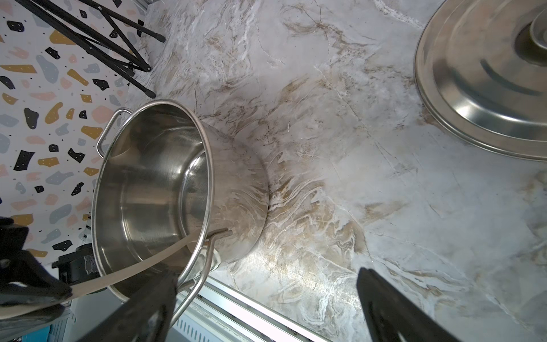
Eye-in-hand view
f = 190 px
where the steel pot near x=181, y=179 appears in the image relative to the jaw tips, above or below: Above.
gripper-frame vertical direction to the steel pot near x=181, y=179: Down.
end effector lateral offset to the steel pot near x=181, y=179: 20.6cm to the left.
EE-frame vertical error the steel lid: 9.5cm up.
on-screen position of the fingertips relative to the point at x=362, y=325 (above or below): Above.
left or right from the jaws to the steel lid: Right.
